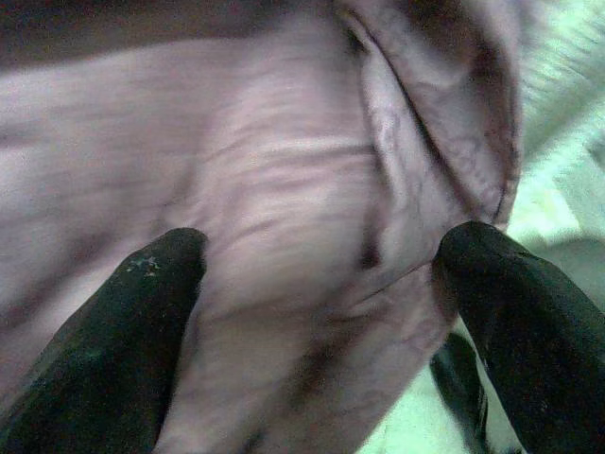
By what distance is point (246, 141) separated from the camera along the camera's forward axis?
0.305 ft

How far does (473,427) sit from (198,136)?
56.6 centimetres

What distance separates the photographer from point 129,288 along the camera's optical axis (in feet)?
0.229

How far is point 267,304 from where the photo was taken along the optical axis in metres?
0.084

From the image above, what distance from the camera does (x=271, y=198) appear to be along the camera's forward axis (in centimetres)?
8.9

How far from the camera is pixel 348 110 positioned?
0.092m

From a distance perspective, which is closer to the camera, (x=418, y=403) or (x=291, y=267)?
(x=291, y=267)

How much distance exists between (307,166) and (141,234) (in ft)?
0.154

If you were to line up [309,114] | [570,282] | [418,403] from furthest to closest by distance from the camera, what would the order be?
[418,403] > [309,114] > [570,282]

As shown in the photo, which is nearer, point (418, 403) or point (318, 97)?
point (318, 97)

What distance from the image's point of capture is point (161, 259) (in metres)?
0.079

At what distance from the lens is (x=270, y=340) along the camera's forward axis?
8.3cm

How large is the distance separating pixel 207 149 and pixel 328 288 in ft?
0.152

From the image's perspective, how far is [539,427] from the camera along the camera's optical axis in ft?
0.215

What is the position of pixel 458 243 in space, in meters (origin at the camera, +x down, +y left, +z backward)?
(0.004, -0.036, -0.089)

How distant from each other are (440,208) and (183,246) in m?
0.063

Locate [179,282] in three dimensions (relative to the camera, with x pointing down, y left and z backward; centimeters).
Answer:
(1.1, 2.6, -8.0)

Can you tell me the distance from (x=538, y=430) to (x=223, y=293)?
6.4 cm

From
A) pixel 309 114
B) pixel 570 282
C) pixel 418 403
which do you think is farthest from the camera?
pixel 418 403

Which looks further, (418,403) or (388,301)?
(418,403)

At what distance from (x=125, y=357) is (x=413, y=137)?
7.5 centimetres

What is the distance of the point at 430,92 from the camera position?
3.42 inches

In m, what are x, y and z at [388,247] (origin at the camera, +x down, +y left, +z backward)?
(0.005, -0.020, -0.092)
